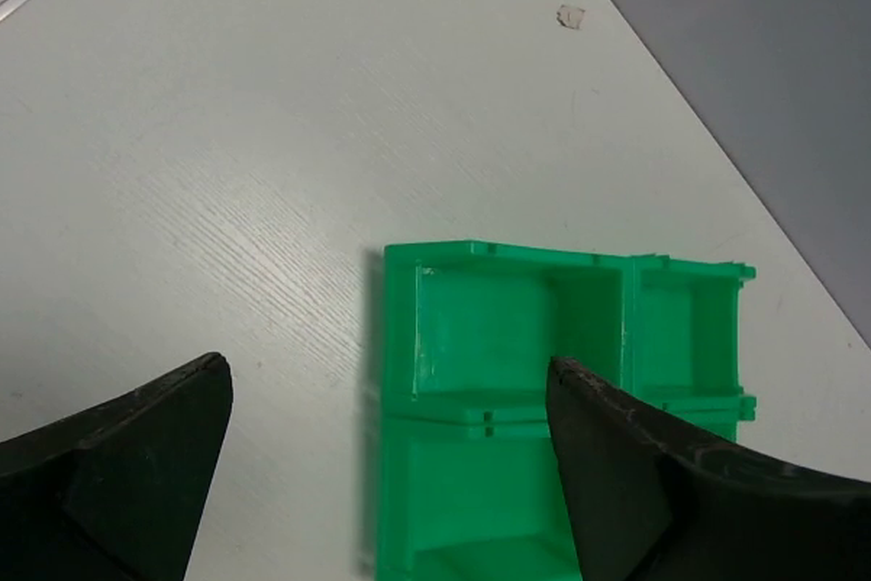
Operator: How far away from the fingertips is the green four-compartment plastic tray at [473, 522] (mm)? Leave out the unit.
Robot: 345
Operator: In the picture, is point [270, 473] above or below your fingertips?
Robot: below
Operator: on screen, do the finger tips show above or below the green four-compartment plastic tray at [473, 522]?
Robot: above
